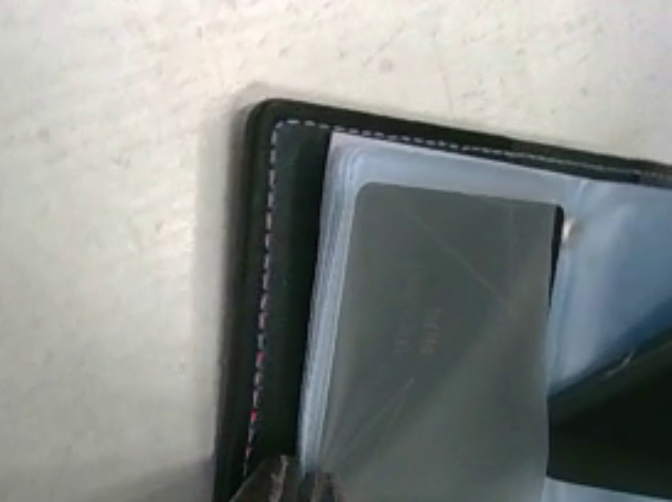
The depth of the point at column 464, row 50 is 18 cm.
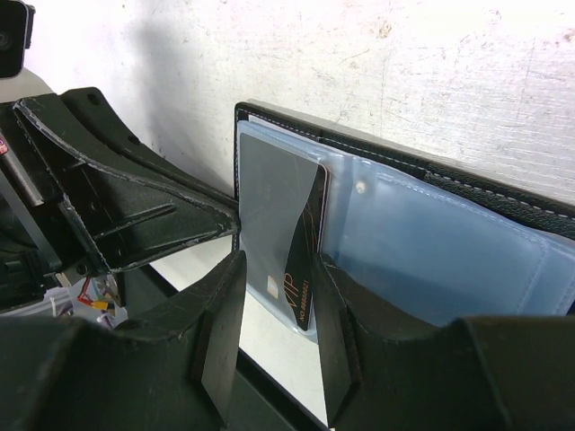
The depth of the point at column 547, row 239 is 9 cm.
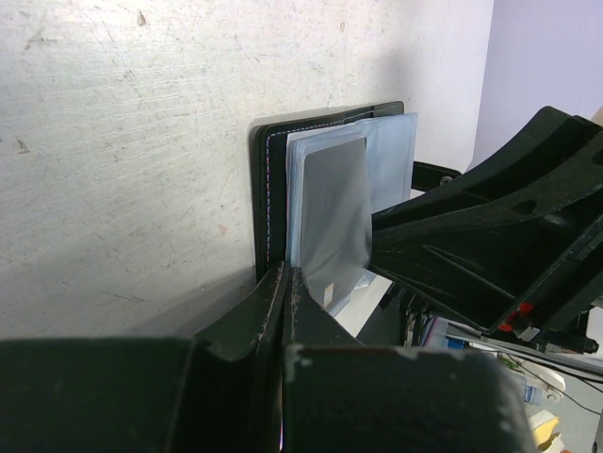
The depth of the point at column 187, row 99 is 10 cm.
